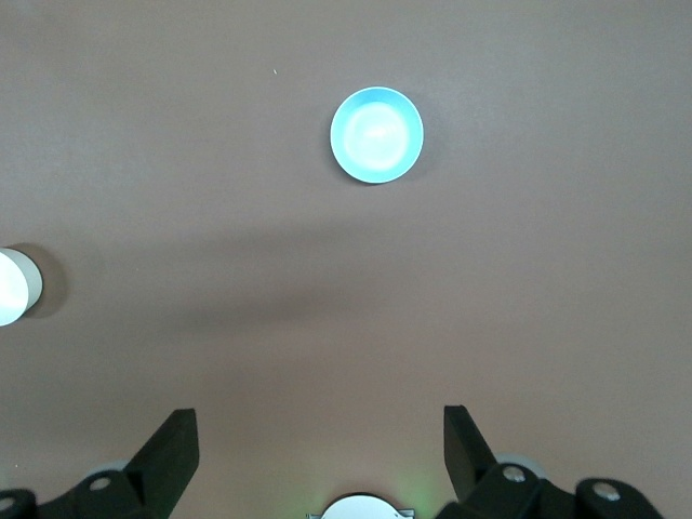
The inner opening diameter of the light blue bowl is 4 inches.
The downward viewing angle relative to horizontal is 77 degrees.
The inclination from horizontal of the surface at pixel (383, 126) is 1 degree.
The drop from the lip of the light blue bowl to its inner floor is 1 inch.
